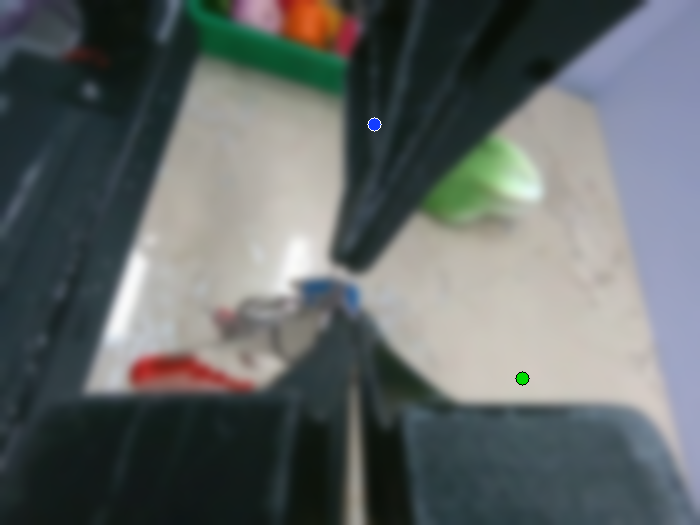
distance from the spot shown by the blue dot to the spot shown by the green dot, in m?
0.463 metres
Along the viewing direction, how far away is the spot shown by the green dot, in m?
0.520 metres
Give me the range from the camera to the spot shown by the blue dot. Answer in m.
0.139 metres
